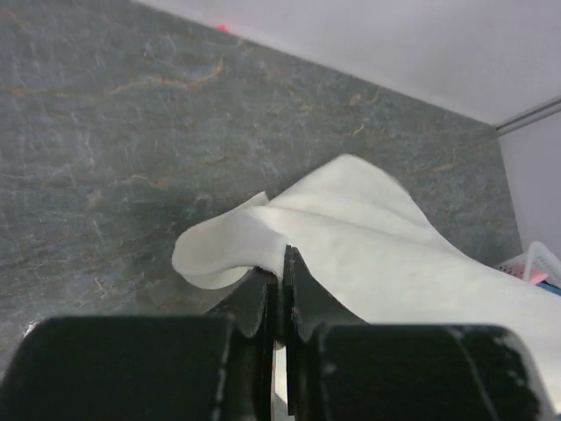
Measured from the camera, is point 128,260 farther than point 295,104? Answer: nope
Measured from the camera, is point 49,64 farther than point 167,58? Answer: nope
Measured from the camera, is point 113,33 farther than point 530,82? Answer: nope
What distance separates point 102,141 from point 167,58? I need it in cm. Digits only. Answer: 15.9
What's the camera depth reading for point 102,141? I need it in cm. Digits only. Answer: 41.4
